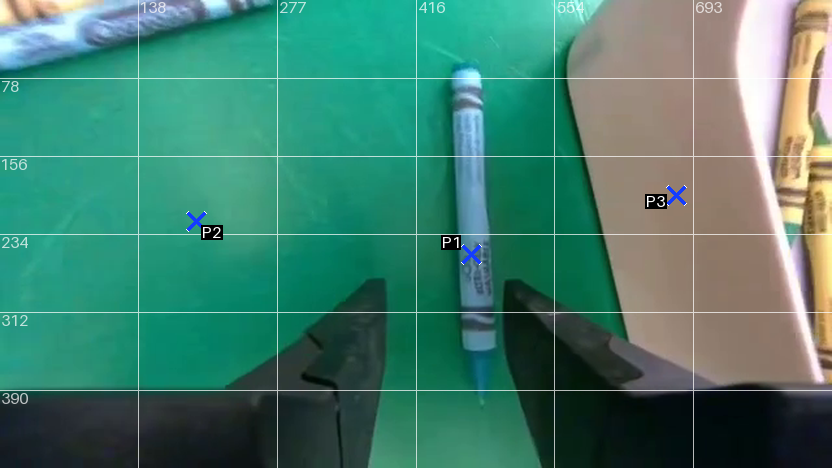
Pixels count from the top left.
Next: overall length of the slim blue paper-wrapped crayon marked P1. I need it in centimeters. 9.4
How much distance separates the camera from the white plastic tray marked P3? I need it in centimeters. 9.5
